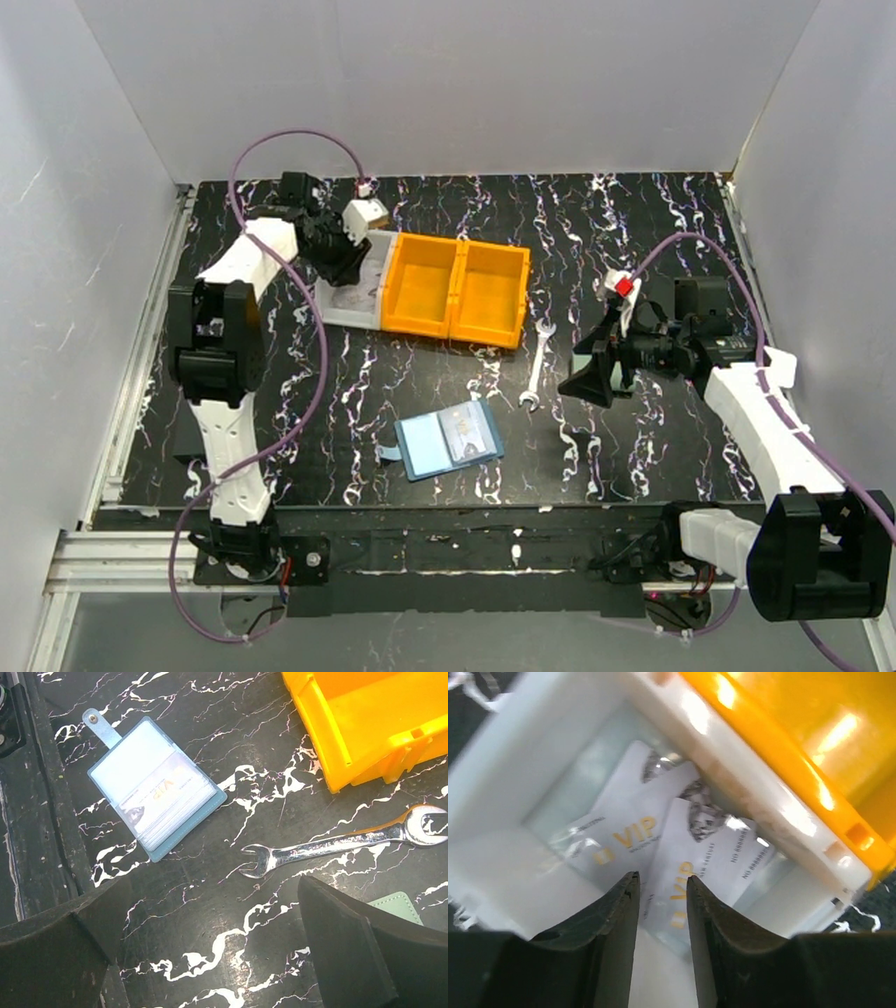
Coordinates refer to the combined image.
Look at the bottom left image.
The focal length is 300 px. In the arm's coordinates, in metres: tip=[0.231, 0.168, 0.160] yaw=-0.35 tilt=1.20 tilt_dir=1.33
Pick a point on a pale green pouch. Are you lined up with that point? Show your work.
Pale green pouch: pixel (401, 906)
Spot straight below the gripper: (249, 908)
Gap right in the picture ≈ 0.120 m
Gap up in the picture ≈ -0.006 m
Picture right, in the arm's axes = (cos(yaw), sin(yaw)) = (cos(-0.35), sin(-0.35)) = (0.939, -0.343)
Picture up, in the arm's axes = (-sin(yaw), cos(yaw)) = (0.343, 0.939)
Move = gap right × picture right + gap up × picture up = 0.120 × (0.939, -0.343) + (-0.006) × (0.343, 0.939) = (0.111, -0.047) m
Goal = tip + move = (0.231, 0.168) + (0.111, -0.047) = (0.342, 0.121) m
Length of the move = √(0.111² + (-0.047)²) = 0.121 m
Lined up (within 0.02 m)? 0.121 ≥ 0.02, so no
